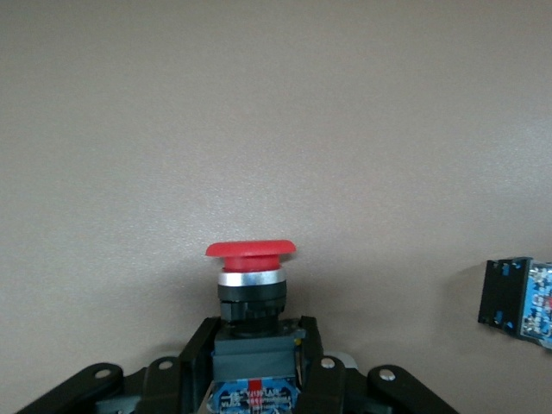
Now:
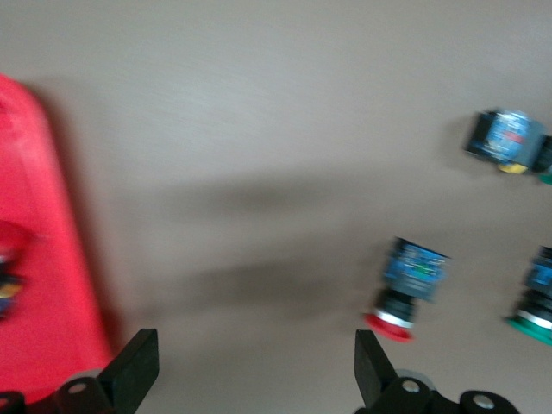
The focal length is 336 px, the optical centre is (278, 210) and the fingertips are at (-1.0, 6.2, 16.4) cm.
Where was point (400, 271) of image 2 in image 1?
out of view
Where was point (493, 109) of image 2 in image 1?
[513, 260]
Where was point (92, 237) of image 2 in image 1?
out of view
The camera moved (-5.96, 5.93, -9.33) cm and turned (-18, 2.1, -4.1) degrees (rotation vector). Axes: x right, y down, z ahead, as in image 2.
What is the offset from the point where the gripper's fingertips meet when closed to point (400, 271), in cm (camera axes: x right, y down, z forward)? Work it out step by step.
In image 1: out of view, so can't triangulate
Estimated depth ~ 26.5 cm
Right of the camera = (x - centre x) * depth / focal length = (400 - 278) * 26.5 / 336 = 9.6 cm
Down from the camera = (y - centre y) * depth / focal length = (271 - 210) * 26.5 / 336 = 4.8 cm
From the fingertips = (right, down, depth) - fingertips = (9.6, 4.8, 26.5) - (-1.0, 6.2, 16.4) = (10.6, -1.4, 10.1) cm
Between the fingers? no
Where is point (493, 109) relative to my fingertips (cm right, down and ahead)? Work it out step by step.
In image 1: (513, 260)
Lens distortion: small
Without the rotation = (513, 260) rotated by (18, -2.1, 4.1) degrees = (494, 170)
Disparity in y = 170 - 109 = 61 px
Pixels from centre = 170 - 210 = -40 px
Depth = (focal length * move down - pixels from centre * move ahead) / disparity = (336 * 5.93 - (-40) * (-9.33)) / 61 = (1992.48 - 373.2) / 61 = 1619.28 / 61 = 26.5 cm
Right of the camera ~ 17.2 cm
Down from the camera ~ -8.1 cm
From the fingertips = (right, down, depth) - fingertips = (17.2, -8.1, 26.5) - (-1.0, 6.2, 16.4) = (18.2, -14.3, 10.1) cm
Between the fingers? no
